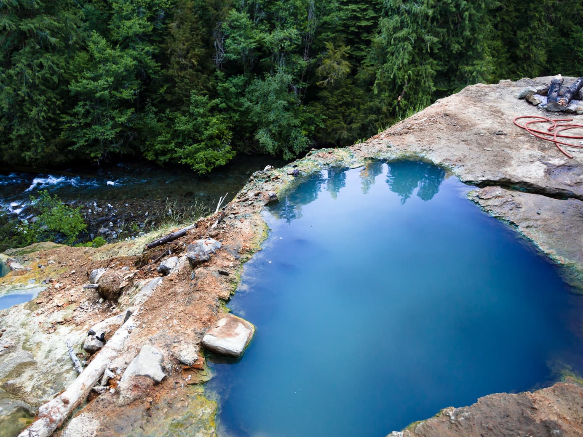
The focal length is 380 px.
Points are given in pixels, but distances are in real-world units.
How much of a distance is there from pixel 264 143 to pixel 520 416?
13703 mm

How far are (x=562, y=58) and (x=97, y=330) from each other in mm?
22120

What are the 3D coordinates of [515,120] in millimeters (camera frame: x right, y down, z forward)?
(5111, -2261, 9269)

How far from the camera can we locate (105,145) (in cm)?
1556

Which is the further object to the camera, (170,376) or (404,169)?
(404,169)

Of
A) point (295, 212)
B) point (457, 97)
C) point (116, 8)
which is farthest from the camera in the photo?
point (116, 8)

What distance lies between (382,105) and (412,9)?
11.1 ft

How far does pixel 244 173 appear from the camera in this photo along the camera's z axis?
15.6 metres

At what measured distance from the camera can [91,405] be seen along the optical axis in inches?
135

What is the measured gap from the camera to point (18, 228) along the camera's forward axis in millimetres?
11032

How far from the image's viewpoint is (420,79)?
14863 mm

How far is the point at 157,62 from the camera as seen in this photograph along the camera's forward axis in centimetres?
1651

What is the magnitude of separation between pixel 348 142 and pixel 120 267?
1283 cm

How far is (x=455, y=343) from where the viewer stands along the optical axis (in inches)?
174

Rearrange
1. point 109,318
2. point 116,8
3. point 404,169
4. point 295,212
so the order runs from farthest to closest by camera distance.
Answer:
point 116,8 → point 404,169 → point 295,212 → point 109,318

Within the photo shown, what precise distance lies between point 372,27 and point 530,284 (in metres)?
15.1

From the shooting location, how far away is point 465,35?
47.4 ft

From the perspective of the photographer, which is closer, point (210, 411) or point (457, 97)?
point (210, 411)

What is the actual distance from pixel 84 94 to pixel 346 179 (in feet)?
40.2

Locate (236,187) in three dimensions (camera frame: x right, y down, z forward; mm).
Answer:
(-2141, -1154, 14406)

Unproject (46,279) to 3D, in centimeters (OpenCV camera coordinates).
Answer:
(-445, 110, 655)

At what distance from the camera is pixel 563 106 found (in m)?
9.48

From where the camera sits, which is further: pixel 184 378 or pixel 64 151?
pixel 64 151
